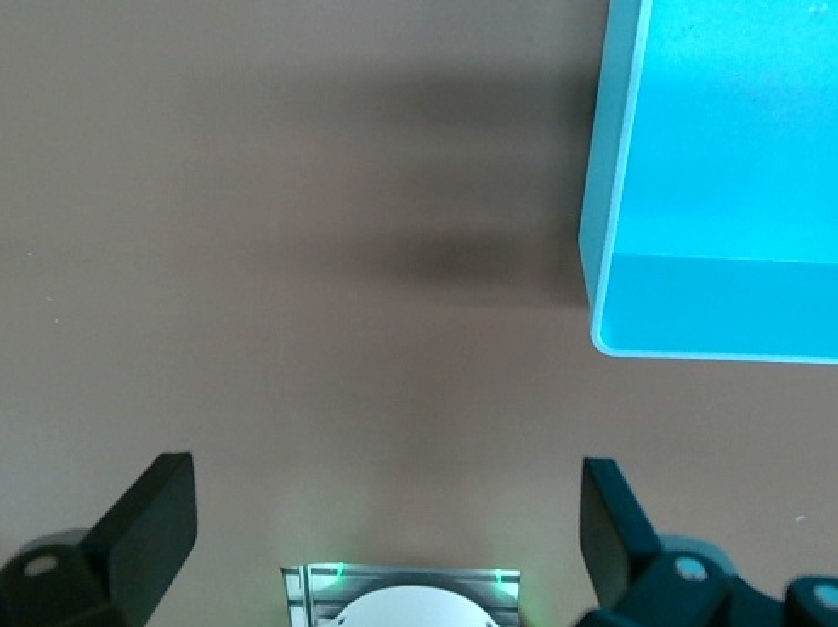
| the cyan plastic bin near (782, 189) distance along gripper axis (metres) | 0.24 |
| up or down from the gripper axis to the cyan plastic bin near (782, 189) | up |
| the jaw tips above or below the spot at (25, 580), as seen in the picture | above |
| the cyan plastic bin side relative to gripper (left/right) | right |
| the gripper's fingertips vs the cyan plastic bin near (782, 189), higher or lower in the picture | lower |
